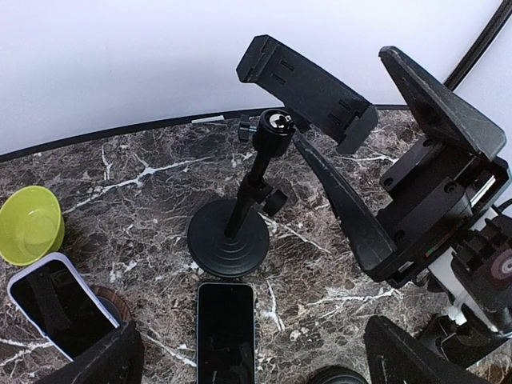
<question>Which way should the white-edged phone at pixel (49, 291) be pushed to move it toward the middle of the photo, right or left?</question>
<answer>right</answer>
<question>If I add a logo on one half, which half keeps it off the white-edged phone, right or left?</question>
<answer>right</answer>
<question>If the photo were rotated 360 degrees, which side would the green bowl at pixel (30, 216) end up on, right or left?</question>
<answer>left</answer>
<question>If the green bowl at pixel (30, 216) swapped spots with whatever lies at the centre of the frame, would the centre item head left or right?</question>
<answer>left</answer>
